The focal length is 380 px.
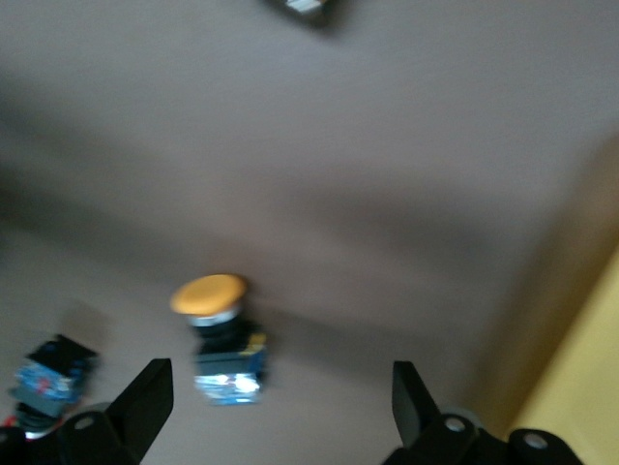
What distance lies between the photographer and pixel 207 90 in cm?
20.5

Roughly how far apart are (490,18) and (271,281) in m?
0.183

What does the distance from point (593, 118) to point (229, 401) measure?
25.5cm

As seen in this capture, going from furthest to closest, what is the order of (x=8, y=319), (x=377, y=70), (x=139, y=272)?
(x=8, y=319) → (x=139, y=272) → (x=377, y=70)

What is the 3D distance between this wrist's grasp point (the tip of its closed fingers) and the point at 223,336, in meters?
0.070

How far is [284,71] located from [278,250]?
10.1 cm

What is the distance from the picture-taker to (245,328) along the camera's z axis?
23.5cm

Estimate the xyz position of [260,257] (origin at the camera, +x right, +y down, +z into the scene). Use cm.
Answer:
(-3.2, 1.4, 23.0)

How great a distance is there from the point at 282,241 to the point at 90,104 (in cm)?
13.7

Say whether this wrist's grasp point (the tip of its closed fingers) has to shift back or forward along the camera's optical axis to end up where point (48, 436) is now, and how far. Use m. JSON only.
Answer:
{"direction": "back", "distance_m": 0.057}

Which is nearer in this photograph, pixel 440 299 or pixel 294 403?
pixel 440 299

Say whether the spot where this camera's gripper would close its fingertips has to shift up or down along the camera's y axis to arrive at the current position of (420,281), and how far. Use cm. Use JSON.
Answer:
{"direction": "up", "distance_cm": 3.2}

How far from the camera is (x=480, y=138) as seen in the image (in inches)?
7.68

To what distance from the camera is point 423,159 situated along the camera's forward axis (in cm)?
20.2

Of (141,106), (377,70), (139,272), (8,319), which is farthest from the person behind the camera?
(8,319)

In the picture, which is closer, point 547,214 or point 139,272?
point 547,214

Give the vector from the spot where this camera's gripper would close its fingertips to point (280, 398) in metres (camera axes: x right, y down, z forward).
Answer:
(-0.012, 0.056, 0.098)

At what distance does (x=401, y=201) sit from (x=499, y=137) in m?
0.059

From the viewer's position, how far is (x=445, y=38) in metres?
0.184

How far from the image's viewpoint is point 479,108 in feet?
0.627

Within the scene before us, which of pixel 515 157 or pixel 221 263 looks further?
pixel 221 263

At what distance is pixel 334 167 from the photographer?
209 mm

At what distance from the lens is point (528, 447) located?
94 millimetres

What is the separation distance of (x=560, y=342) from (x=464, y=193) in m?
0.110

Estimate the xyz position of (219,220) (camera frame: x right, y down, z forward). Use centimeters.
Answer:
(-5.6, -0.8, 22.7)

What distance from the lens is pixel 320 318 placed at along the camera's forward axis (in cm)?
23.8

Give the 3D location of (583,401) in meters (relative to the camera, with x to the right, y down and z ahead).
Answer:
(0.170, 0.105, 0.232)
